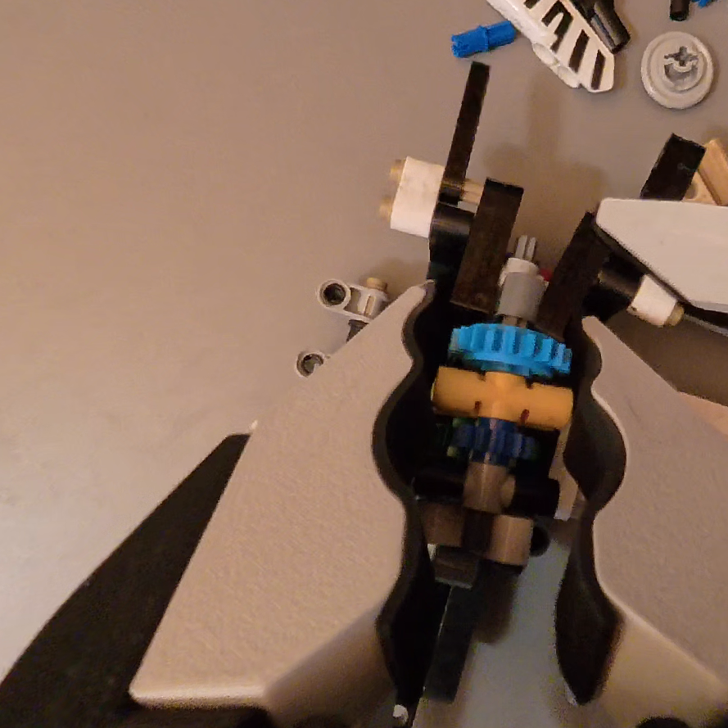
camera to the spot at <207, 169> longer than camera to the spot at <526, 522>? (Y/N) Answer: Y.
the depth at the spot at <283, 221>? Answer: 6.8in or so.
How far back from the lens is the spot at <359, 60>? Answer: 6.7in, roughly.
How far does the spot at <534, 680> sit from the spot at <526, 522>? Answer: Best guess: 2.8in.
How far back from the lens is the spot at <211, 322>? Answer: Maybe 6.9in.
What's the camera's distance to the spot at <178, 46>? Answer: The spot at <178, 46> sits about 6.8in away.
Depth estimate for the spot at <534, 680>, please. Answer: I'd estimate 6.6in.
